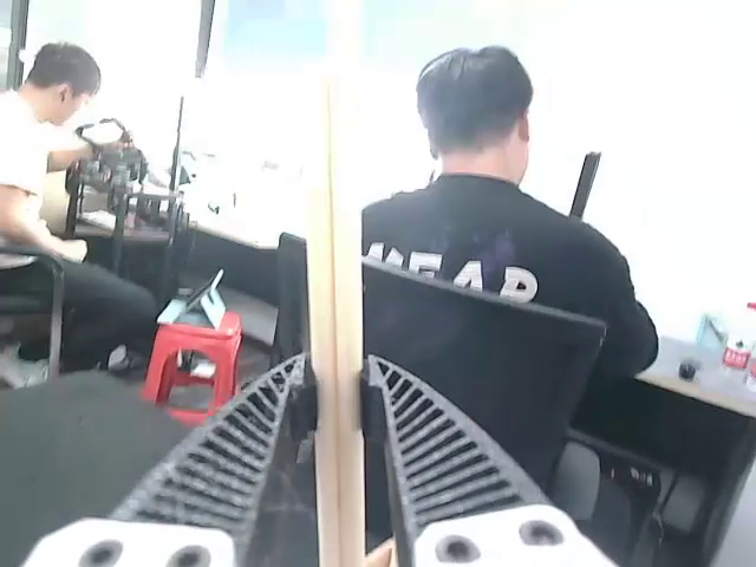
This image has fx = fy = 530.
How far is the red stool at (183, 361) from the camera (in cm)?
161.5
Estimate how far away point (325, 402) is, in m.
0.130
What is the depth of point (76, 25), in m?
2.398
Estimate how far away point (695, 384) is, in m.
1.341
